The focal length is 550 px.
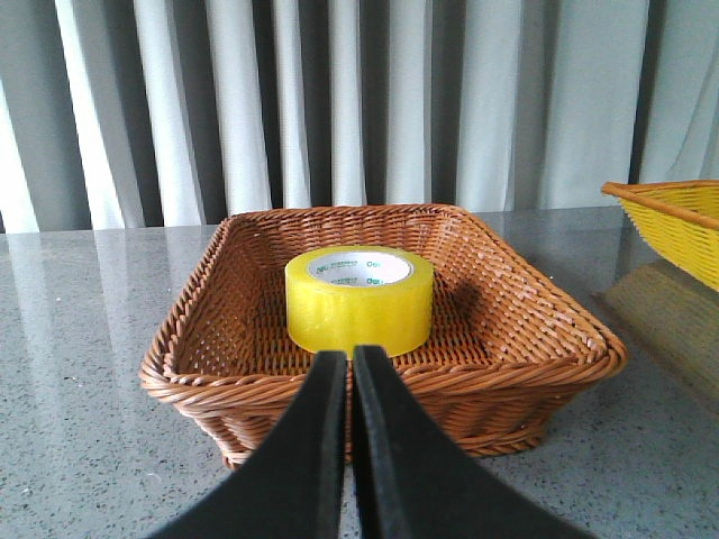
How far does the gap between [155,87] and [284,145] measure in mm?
176

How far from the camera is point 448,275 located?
0.52 m

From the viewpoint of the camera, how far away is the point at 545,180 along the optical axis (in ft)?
2.70

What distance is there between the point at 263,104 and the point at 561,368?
583mm

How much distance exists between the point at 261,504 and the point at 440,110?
2.512 ft

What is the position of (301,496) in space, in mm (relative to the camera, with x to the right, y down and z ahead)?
(-7, 29, 64)

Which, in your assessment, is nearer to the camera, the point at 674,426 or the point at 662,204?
the point at 674,426

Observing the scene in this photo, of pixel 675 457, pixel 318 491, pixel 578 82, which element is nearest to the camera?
pixel 318 491

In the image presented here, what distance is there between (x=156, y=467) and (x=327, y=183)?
0.54 m

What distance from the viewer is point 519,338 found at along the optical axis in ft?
1.21

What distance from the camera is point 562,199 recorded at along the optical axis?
82.1cm

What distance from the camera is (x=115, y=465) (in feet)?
1.01

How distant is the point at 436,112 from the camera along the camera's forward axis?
786 mm

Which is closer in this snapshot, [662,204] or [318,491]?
[318,491]

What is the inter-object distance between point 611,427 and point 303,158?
533 millimetres

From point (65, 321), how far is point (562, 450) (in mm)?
410

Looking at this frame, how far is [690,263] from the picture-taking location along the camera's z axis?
0.53 meters

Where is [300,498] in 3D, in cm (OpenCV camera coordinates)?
(-0.7, 2.9, 6.4)

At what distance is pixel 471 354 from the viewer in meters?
0.40

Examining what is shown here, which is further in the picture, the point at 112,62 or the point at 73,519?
the point at 112,62

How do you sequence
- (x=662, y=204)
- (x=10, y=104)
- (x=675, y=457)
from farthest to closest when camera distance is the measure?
(x=10, y=104)
(x=662, y=204)
(x=675, y=457)

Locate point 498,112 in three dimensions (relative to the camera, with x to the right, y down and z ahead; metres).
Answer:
(0.190, -0.181, 0.759)

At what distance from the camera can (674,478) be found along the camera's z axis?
291 millimetres
